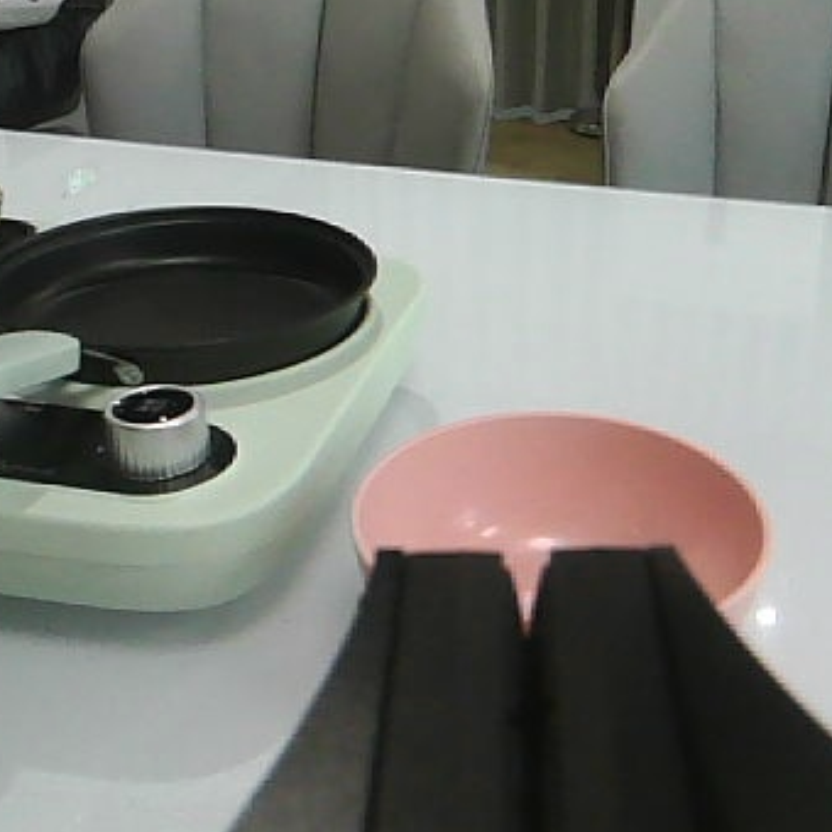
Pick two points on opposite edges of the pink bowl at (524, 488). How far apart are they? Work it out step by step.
True size ≈ 13.1 cm
Opposite edges: (353, 513), (767, 518)
Apparent size = √((767 − 353)² + (518 − 513)²) = 414 px
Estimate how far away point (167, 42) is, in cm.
136.7
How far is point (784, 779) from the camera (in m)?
0.079
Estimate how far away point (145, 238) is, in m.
0.575
